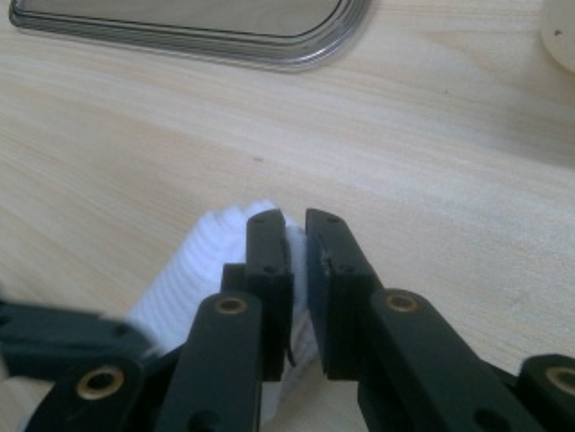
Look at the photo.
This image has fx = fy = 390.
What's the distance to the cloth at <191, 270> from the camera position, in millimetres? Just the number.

105

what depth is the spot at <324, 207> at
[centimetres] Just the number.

15.6

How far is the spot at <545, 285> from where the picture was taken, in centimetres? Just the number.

12.4

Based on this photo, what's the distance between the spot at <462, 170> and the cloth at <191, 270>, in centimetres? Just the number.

10.0

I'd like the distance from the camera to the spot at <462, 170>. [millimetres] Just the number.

142

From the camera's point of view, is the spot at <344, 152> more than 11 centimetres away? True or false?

true

